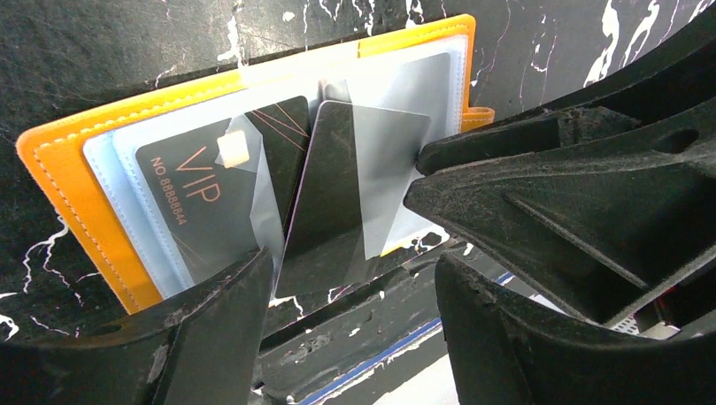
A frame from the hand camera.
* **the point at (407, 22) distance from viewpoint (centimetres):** 14.3
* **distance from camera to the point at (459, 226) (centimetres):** 14.0
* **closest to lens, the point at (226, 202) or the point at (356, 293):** point at (226, 202)
